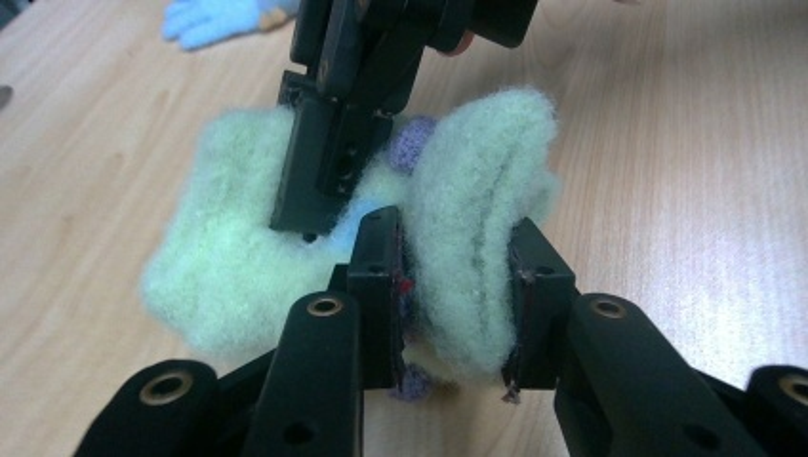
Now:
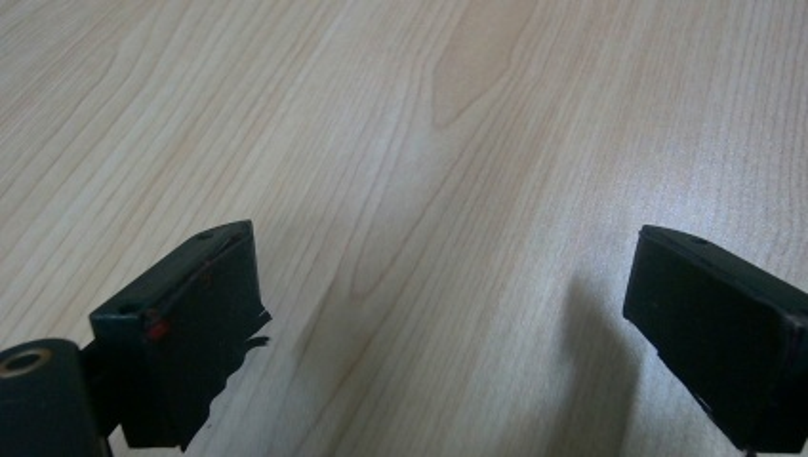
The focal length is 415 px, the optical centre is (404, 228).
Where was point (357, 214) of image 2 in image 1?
out of view
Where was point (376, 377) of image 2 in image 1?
out of view
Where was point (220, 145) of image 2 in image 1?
out of view
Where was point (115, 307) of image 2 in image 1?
on the gripper
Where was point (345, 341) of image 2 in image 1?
out of view
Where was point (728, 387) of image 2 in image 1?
on the gripper
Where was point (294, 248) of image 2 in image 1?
out of view
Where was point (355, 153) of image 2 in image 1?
out of view
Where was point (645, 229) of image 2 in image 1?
on the gripper
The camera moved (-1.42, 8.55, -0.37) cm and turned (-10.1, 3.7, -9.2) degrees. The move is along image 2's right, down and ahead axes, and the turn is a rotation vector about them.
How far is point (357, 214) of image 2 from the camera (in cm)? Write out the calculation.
Match in image 1: out of view, so can't triangulate
Estimated depth ~ 12.2 cm
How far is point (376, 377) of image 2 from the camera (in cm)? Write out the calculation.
Match in image 1: out of view, so can't triangulate
Estimated depth ~ 10.4 cm
